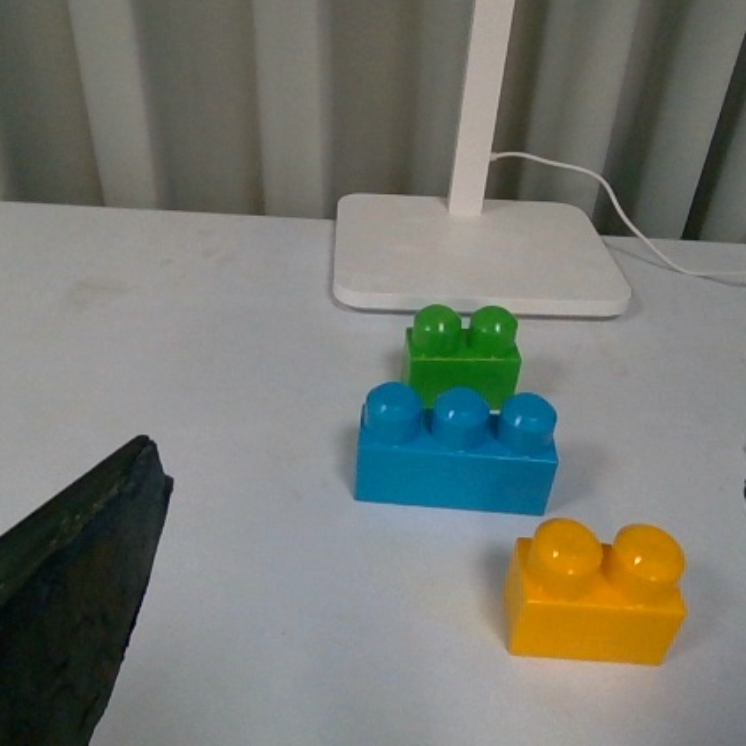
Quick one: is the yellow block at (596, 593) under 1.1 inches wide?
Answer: Nope
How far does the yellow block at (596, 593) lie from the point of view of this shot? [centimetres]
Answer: It's about 27.0 centimetres away.
